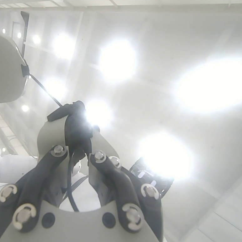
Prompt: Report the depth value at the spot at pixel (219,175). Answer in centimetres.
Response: 446.6 cm.

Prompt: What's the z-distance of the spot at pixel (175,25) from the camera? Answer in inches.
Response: 152.8 in.

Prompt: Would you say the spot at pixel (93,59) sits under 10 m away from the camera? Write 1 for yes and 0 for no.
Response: 1

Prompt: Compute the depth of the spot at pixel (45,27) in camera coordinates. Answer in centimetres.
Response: 476.7 cm.

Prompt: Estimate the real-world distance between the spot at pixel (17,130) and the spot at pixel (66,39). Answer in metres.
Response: 4.164 m.

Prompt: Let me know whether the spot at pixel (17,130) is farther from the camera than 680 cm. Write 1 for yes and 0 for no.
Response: 0

